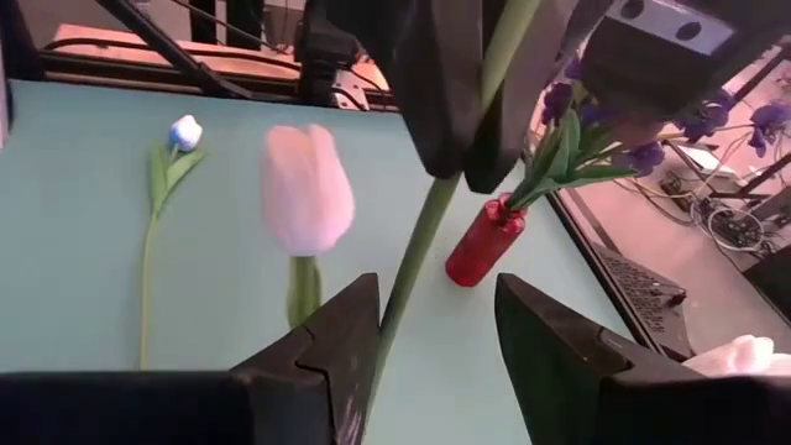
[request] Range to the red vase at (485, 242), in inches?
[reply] Roughly 18.2 in.
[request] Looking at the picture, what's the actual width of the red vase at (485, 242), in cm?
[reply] Roughly 5.2 cm.
